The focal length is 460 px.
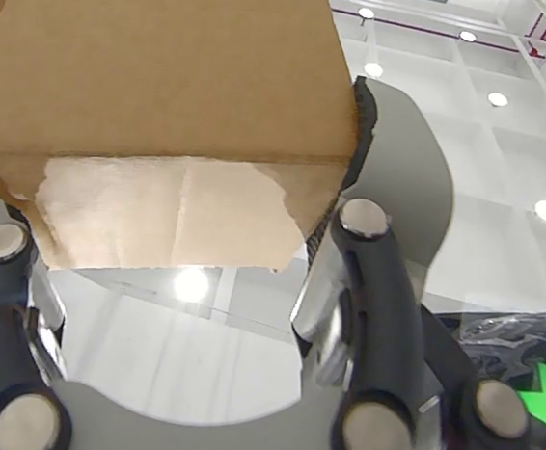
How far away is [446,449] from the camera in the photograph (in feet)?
0.27

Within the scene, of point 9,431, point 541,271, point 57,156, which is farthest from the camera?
point 541,271

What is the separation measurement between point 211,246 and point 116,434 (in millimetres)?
63

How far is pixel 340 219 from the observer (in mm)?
86

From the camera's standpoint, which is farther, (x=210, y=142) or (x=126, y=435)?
(x=210, y=142)

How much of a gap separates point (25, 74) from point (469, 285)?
185.78 inches

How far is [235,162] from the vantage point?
9.0 centimetres

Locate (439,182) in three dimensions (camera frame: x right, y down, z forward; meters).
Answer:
(0.032, -0.008, 0.094)

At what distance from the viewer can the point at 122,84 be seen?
0.291ft

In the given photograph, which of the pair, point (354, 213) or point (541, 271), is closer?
point (354, 213)

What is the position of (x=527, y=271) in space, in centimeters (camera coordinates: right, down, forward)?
(224.0, 39.2, 450.9)

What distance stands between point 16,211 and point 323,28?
3.10 inches

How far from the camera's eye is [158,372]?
12.444ft

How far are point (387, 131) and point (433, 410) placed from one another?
0.160 ft

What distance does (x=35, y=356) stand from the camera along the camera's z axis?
2.97 inches

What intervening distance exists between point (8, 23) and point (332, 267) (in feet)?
0.28

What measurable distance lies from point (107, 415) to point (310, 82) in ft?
0.23

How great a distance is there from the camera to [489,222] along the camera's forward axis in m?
4.77

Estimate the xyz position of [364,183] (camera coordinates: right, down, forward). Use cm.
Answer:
(1.7, -0.8, 9.0)

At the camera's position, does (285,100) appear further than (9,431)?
Yes

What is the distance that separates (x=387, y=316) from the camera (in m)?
0.08

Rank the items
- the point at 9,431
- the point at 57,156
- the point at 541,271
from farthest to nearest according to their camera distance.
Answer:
1. the point at 541,271
2. the point at 57,156
3. the point at 9,431

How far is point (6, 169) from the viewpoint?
83 millimetres
